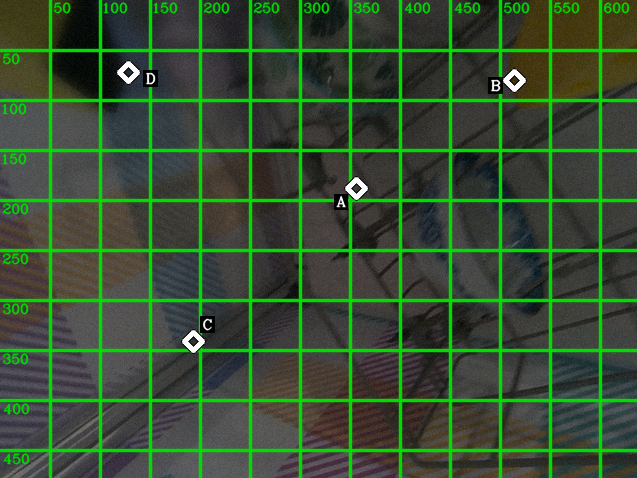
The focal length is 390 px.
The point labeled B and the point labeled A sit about 0.33 m from each other.
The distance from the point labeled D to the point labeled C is 0.29 m.
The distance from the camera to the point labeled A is 0.42 m.
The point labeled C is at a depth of 0.45 m.
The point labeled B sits 0.09 m from the camera.
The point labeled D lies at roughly 0.38 m from the camera.
